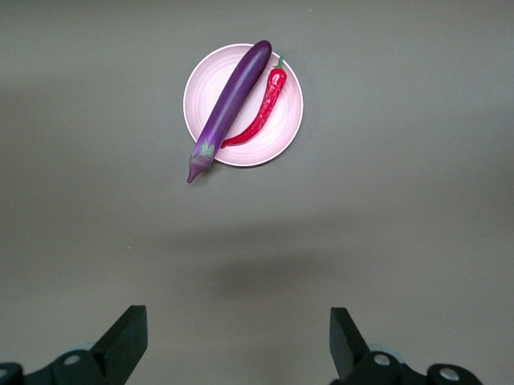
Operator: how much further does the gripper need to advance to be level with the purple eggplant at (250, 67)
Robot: 0.332 m
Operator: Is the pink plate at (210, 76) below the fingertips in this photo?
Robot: no
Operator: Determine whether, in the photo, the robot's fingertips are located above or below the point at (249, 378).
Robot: above
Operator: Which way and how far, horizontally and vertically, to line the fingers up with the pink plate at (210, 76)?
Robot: left by 0.073 m, up by 0.230 m
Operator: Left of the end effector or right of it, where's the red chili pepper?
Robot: right
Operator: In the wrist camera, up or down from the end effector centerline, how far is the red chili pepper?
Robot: up by 0.222 m
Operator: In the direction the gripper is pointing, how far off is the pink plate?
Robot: 0.375 m
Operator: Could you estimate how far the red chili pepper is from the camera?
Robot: 0.493 m
